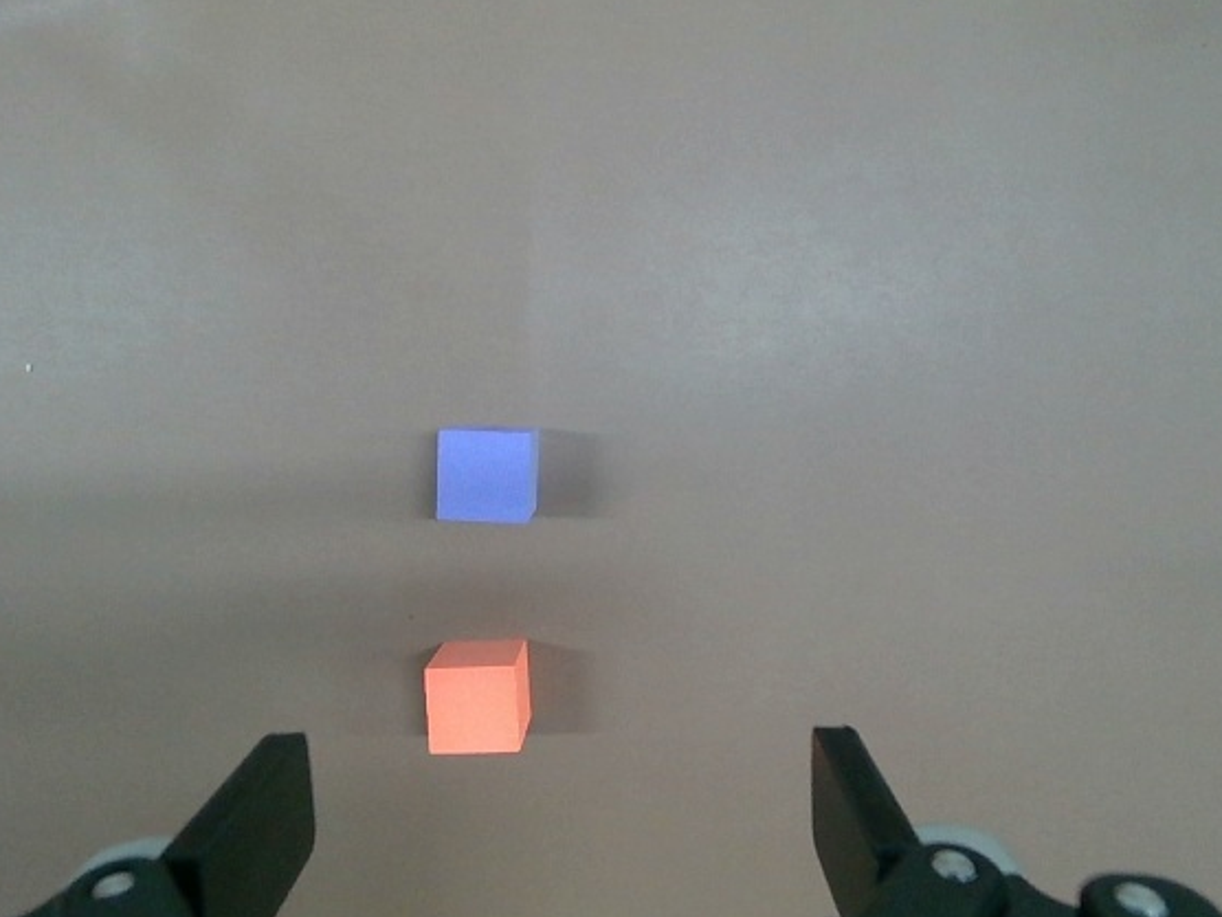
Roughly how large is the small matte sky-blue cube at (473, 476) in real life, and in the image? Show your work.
Actual size ≈ 6.5 cm
Edge pixels: (438, 476), (537, 476)
Size in the image = 537 − 438 = 99 px
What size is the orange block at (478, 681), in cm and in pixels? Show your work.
Actual size ≈ 7.7 cm
Edge pixels: (478, 641), (478, 753)
Size in the image = 753 − 641 = 112 px
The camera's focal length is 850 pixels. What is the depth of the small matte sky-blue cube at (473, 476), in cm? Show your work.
Depth = focal length × actual size ÷ size in the image = 850 × 6.5 ÷ 99 = 55.8 cm
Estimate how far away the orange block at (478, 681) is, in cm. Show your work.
Depth = focal length × actual size ÷ size in the image = 850 × 7.7 ÷ 112 = 58.4 cm
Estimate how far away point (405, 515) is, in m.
0.62
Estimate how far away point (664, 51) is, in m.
0.58
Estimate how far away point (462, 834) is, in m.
0.65
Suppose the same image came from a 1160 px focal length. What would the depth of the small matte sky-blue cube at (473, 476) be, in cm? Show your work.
Depth = focal length × actual size ÷ size in the image = 1160 × 6.5 ÷ 99 = 76.2 cm
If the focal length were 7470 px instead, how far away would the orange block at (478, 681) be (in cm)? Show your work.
Depth = focal length × actual size ÷ size in the image = 7470 × 7.7 ÷ 112 = 513.6 cm
